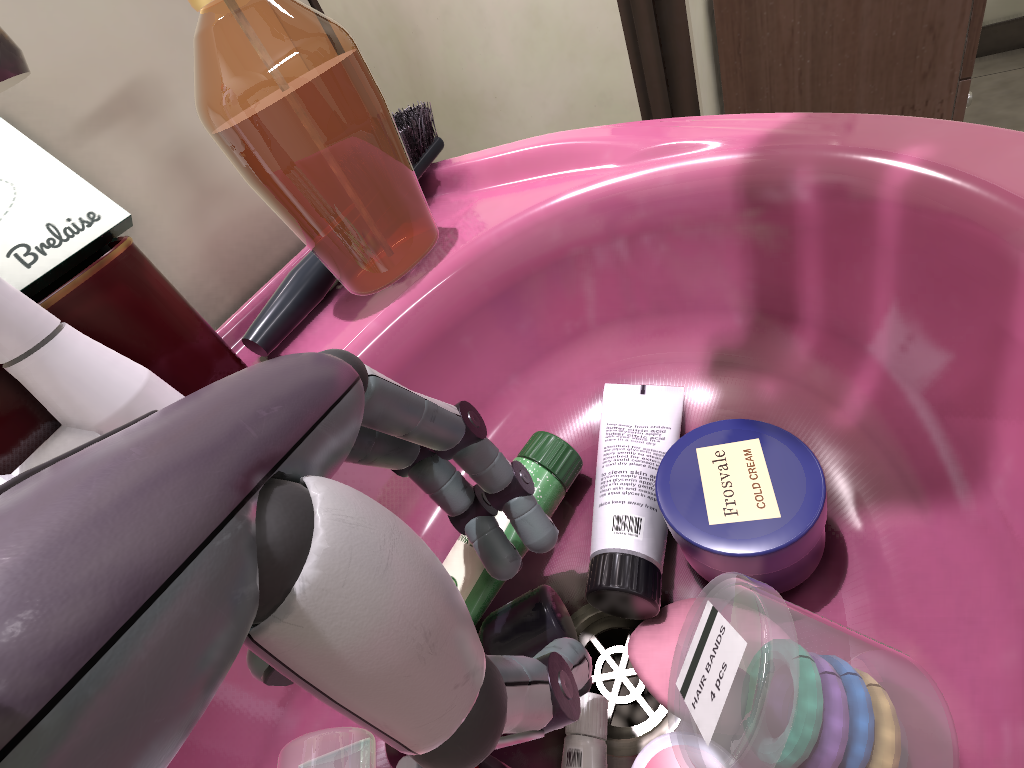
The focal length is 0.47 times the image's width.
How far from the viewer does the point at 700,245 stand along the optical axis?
0.815 ft

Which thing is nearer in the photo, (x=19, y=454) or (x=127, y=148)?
(x=19, y=454)

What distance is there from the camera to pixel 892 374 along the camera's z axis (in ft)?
0.67

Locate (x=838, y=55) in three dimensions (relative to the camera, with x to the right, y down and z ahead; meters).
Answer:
(0.657, -0.661, 1.011)

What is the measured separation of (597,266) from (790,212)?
0.307 ft

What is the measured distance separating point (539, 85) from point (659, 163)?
163.7cm

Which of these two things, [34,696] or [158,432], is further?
[158,432]

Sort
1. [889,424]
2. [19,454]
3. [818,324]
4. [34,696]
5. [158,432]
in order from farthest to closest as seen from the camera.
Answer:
[818,324] → [889,424] → [19,454] → [158,432] → [34,696]

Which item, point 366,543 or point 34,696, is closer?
point 34,696

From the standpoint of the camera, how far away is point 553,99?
5.399ft

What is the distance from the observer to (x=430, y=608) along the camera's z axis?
0.09 meters

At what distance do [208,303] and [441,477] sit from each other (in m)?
0.19

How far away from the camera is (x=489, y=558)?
7.38 inches

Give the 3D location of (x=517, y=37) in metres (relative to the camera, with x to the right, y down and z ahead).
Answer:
(0.017, -1.068, 1.549)

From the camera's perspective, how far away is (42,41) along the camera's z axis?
21.8 centimetres

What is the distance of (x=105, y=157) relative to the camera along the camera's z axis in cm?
23.9

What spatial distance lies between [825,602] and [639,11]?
1.09m

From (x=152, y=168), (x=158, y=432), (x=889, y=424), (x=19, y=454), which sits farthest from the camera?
(x=152, y=168)

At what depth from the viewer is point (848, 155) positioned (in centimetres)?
18.9

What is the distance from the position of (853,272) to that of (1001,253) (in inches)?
2.41

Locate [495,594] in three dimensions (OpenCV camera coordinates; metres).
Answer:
(-0.007, 0.090, 0.214)

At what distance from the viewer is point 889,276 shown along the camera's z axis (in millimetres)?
190

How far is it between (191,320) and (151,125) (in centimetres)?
11.5
